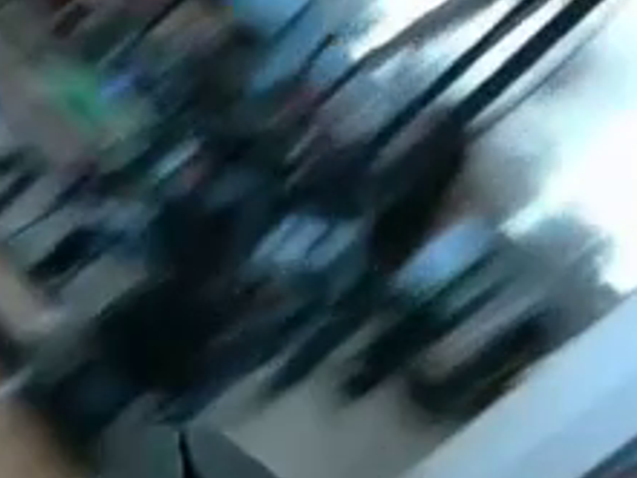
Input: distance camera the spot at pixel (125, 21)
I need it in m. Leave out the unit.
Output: 3.51
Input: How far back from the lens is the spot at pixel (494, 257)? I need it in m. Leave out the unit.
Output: 3.51
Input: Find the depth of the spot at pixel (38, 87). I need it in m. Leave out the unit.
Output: 2.20
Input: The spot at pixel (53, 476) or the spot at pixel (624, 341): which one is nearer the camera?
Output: spot at pixel (53, 476)
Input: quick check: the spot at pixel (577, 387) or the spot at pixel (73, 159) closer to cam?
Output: spot at pixel (73, 159)
